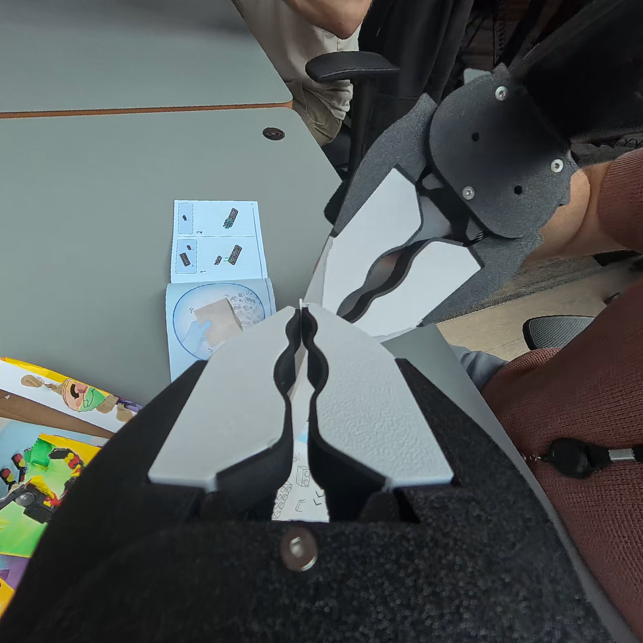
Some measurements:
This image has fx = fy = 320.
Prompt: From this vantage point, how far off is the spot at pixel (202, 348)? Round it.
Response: Approximately 29 centimeters

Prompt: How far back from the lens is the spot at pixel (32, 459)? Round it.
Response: Approximately 19 centimeters

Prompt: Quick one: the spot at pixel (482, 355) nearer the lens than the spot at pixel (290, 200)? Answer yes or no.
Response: No

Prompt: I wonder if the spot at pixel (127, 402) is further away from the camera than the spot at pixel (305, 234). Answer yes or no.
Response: No

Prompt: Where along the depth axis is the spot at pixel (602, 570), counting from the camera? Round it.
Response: Approximately 26 centimeters

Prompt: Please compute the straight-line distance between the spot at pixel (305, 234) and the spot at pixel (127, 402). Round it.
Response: Approximately 28 centimeters

